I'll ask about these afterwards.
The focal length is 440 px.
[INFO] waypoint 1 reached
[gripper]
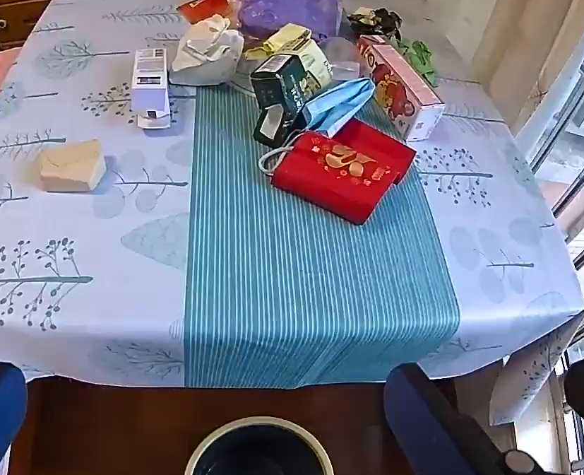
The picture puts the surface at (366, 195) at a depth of 37 cm.
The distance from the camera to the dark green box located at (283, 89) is 37 cm.
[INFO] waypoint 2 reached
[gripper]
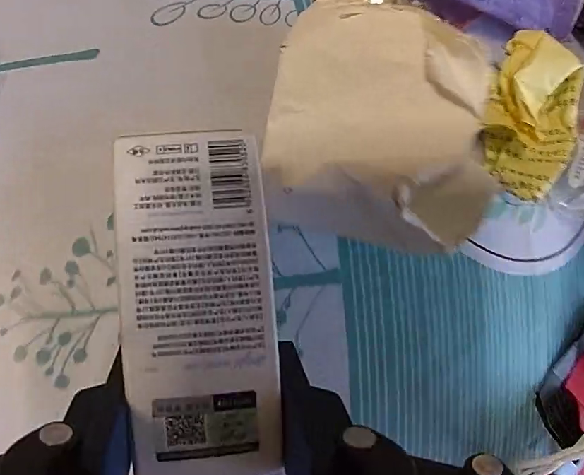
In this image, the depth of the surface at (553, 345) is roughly 20 cm.
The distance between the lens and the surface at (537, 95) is 17 cm.
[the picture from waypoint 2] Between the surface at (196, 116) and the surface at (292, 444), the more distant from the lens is the surface at (196, 116).
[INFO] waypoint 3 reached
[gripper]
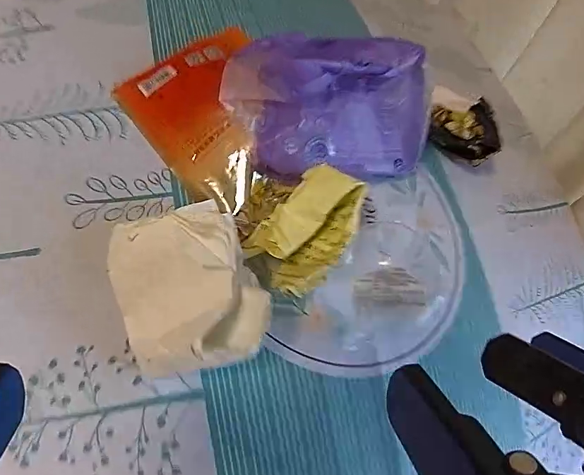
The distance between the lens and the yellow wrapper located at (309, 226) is 25 cm.
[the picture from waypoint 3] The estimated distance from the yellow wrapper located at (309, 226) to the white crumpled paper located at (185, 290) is 9 cm.
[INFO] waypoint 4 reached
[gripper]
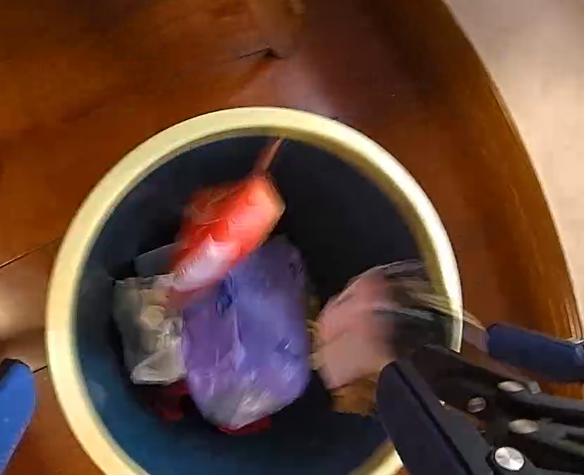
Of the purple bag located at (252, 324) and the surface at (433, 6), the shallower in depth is the purple bag located at (252, 324).
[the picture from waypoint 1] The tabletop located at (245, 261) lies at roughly 35 cm from the camera.
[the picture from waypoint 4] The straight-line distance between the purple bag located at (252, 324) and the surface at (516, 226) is 50 cm.
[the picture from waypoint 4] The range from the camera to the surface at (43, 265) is 40 cm.
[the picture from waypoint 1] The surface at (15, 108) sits 40 cm from the camera.
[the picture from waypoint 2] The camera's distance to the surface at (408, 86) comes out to 12 cm.
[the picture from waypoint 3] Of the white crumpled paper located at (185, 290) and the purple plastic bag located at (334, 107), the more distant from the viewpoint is the purple plastic bag.
